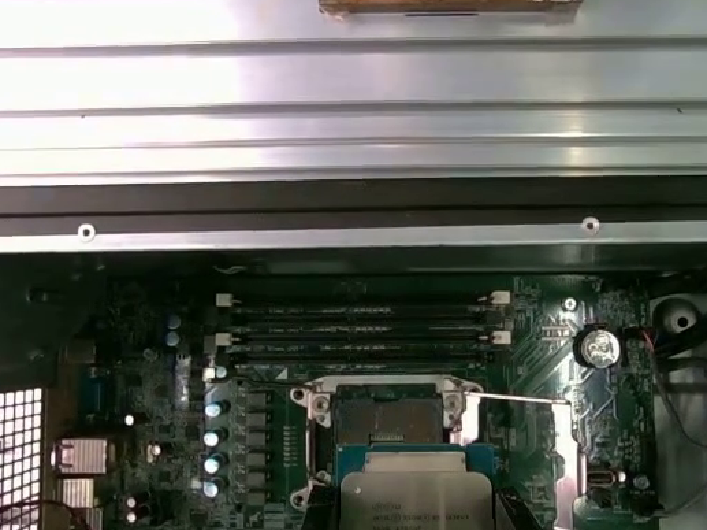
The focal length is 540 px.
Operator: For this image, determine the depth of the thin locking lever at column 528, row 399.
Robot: 28 cm
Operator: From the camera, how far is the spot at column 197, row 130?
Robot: 33 cm
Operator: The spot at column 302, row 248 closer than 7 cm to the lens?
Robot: No
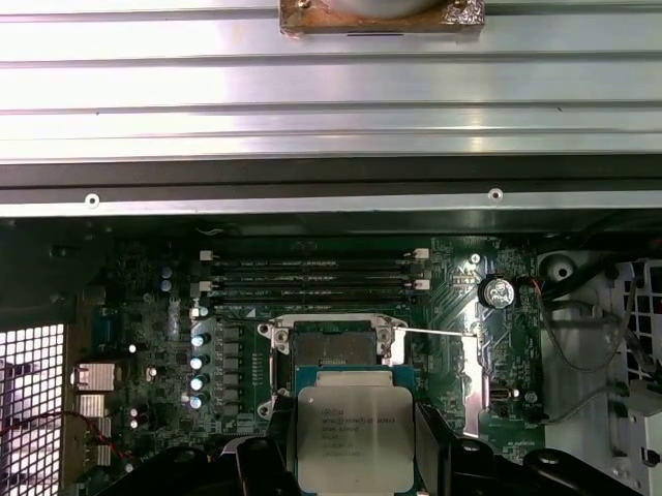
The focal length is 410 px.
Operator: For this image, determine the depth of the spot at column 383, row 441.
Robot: 15 cm
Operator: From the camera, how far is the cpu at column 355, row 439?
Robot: 15 cm
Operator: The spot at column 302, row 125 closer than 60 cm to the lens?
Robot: Yes
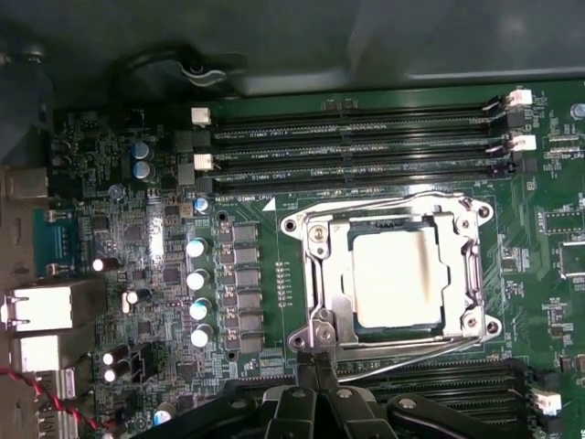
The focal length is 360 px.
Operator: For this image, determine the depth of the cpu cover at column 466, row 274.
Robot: 17 cm
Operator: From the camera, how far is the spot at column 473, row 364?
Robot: 17 cm
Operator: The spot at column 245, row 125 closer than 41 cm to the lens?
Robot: Yes
